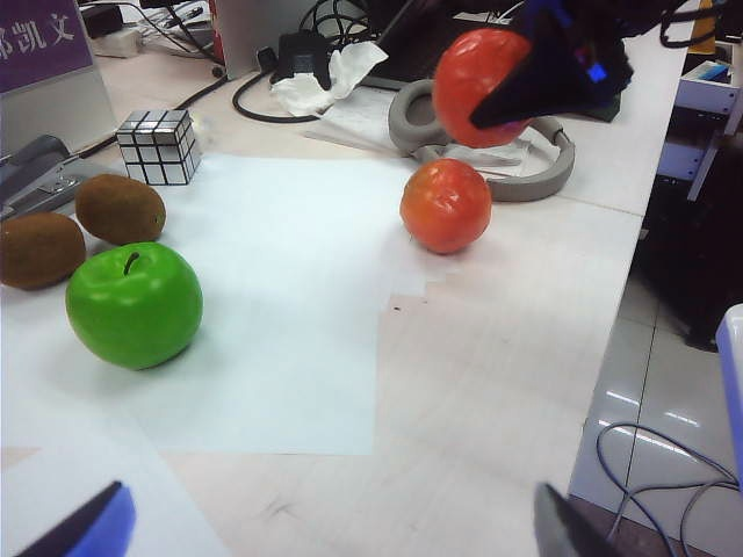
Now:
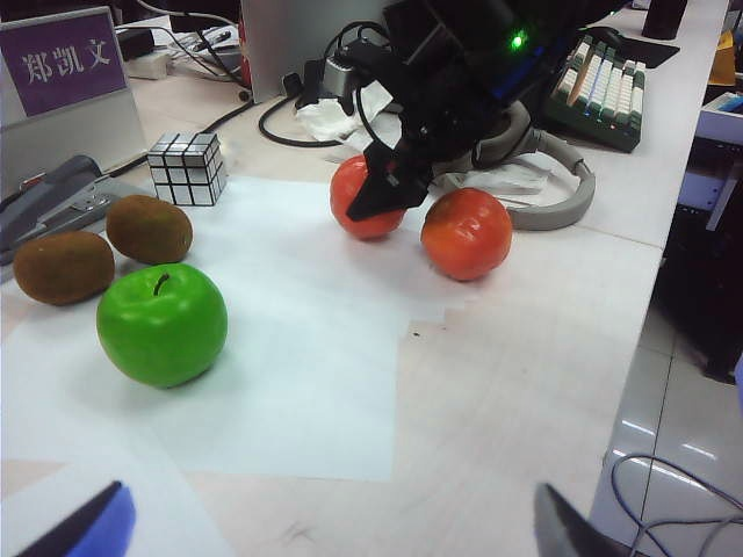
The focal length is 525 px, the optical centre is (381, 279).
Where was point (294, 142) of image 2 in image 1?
[269, 117]
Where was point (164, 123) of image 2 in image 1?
[135, 102]
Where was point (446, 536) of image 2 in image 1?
[428, 507]
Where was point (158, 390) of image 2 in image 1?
[132, 372]
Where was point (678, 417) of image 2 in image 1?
[661, 386]
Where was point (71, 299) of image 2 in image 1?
[41, 283]
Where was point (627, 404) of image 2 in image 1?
[611, 375]
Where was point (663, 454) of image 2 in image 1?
[647, 422]
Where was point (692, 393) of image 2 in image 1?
[674, 363]
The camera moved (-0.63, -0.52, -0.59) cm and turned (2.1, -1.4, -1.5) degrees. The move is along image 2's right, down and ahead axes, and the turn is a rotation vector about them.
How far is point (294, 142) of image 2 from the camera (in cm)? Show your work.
Same point in image 1: (269, 117)
Lens distortion: small
With the camera's turn undone = (269, 117) rotated by (-2.1, 1.4, 1.5) degrees = (287, 136)
Parallax in x = 287 - 294 = -7 px, too small to triangulate
Estimated depth ~ 69.5 cm
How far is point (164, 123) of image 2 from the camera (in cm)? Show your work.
Same point in image 1: (135, 102)
Lens distortion: small
With the camera's turn undone = (135, 102) rotated by (-2.1, 1.4, 1.5) degrees = (158, 119)
Parallax in x = 158 - 164 = -6 px, too small to triangulate
Estimated depth ~ 74.8 cm
